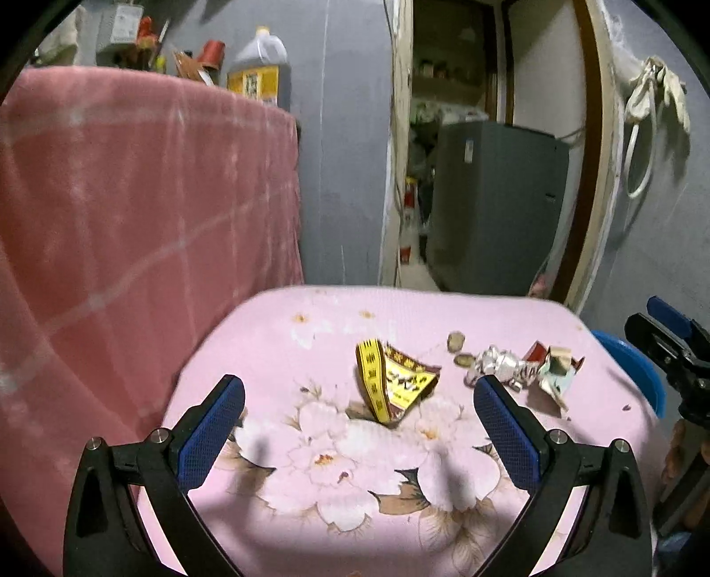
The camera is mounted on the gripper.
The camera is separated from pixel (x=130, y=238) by 129 millimetres.
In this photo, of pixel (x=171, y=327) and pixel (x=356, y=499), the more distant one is pixel (x=171, y=327).
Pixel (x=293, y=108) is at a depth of 502 millimetres.
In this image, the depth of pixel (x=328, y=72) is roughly 458 millimetres.
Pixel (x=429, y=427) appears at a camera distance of 168 millimetres.
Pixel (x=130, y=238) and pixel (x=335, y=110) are 553 millimetres apart.
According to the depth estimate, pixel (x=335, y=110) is 511 millimetres from the camera.
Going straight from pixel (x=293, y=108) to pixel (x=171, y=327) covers 557 millimetres.
